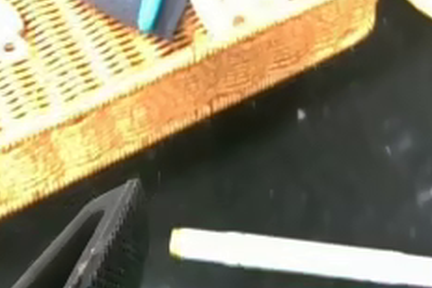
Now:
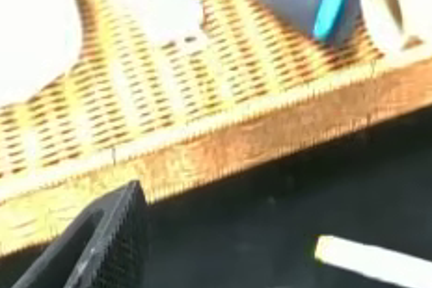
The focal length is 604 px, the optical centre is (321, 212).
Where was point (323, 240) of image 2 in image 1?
[176, 234]
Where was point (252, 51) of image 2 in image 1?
[81, 53]
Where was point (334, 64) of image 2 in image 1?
[166, 52]
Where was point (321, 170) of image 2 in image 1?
[169, 165]
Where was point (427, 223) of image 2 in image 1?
[284, 203]
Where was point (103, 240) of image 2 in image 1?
on the gripper
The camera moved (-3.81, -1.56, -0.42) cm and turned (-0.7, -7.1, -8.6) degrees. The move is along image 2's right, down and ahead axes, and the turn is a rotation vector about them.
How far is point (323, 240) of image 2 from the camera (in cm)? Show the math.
Match in image 1: (176, 234)
Lens distortion: small
Corrected for the turn = (176, 234) rotated by (0.7, 7.1, 8.6) degrees = (252, 210)
Disparity in x = 252 - 323 = -71 px
Pixels from centre = 252 - 321 = -69 px
Depth = (focal length × move right - pixels from centre × move ahead) / disparity = (604 × (-3.81) - (-69) × (-0.42)) / (-71) = (-2301.24 - 28.98) / (-71) = -2330.22 / (-71) = 32.8 cm
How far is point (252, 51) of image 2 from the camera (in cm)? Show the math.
Match in image 1: (81, 53)
Lens distortion: small
Corrected for the turn = (81, 53) rotated by (0.7, 7.1, 8.6) degrees = (189, 24)
Disparity in x = 189 - 252 = -63 px
Pixels from centre = 189 - 321 = -132 px
Depth = (focal length × move right - pixels from centre × move ahead) / disparity = (604 × (-3.81) - (-132) × (-0.42)) / (-63) = (-2301.24 - 55.44) / (-63) = -2356.68 / (-63) = 37.4 cm
